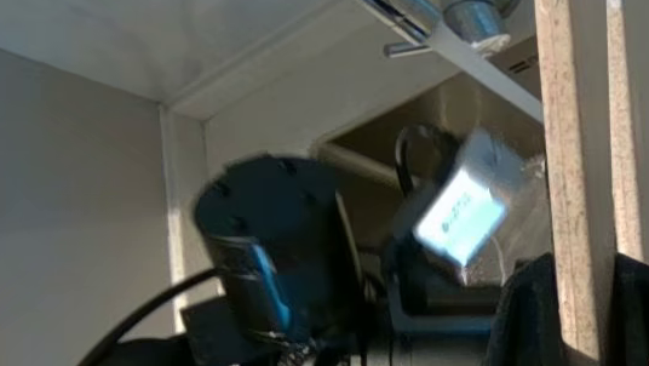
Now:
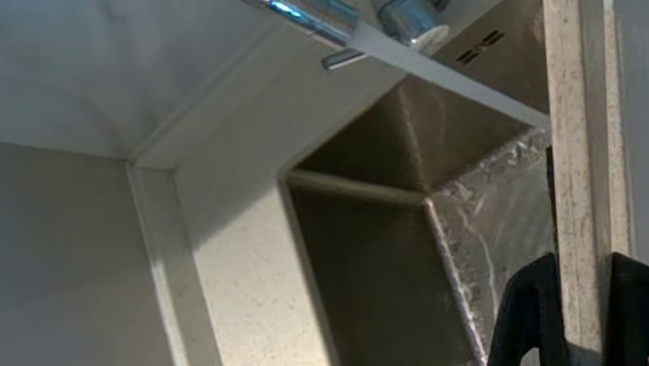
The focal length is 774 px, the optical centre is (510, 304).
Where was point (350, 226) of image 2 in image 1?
[372, 208]
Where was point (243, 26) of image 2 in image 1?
out of view
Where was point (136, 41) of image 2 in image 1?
out of view
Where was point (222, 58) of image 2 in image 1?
[278, 22]
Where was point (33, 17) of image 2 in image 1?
out of view
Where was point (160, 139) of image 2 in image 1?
[200, 89]
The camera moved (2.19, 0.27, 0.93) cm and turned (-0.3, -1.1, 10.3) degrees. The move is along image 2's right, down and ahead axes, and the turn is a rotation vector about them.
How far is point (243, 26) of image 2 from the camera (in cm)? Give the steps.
In image 1: out of view, so can't triangulate
Depth: about 74.1 cm
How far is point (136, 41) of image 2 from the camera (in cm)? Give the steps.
In image 1: out of view, so can't triangulate
Depth: about 72.7 cm
